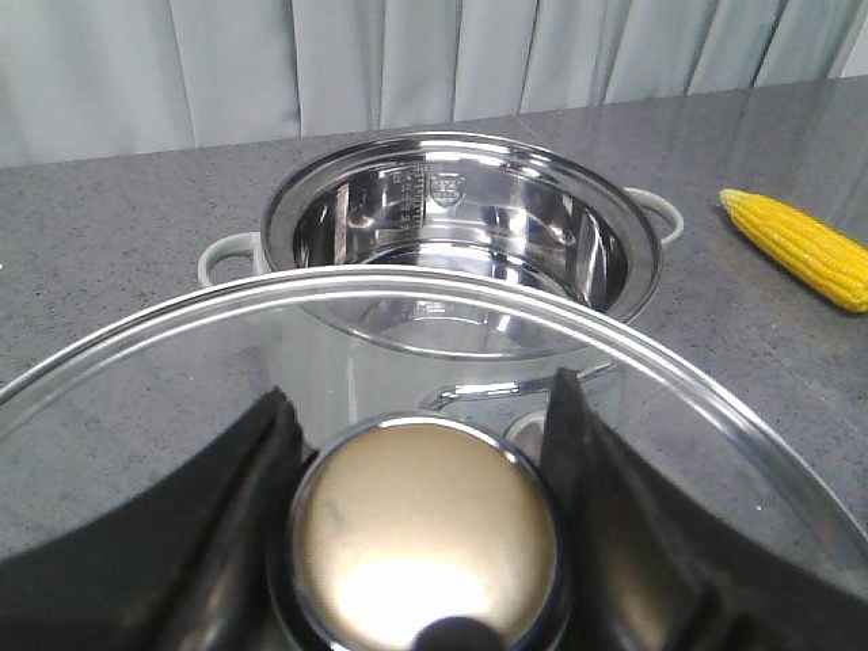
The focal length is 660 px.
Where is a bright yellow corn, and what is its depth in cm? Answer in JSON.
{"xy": [818, 254], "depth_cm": 57.1}
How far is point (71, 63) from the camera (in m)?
0.633
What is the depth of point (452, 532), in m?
0.093
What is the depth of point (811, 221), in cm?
59.9
